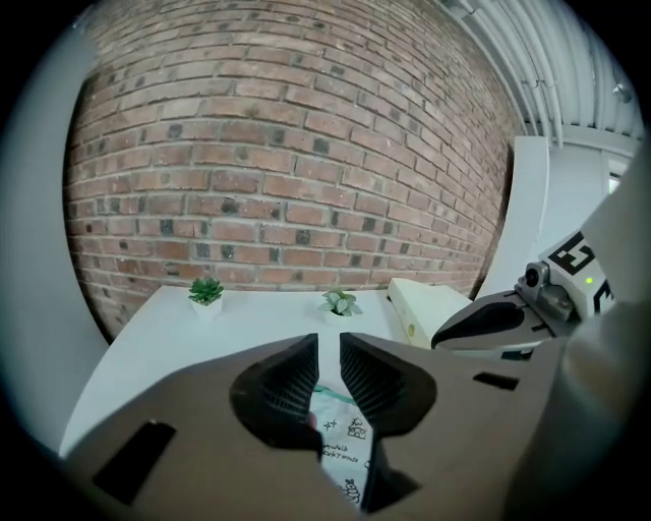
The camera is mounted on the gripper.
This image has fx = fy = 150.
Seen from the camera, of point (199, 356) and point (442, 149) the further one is point (442, 149).
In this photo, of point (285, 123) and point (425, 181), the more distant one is point (425, 181).
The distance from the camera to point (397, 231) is 50 centimetres.
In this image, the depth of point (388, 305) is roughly 47 centimetres.
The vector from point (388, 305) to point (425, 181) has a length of 45 centimetres.
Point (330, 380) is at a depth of 22 centimetres.
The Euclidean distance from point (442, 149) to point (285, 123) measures 57 centimetres.
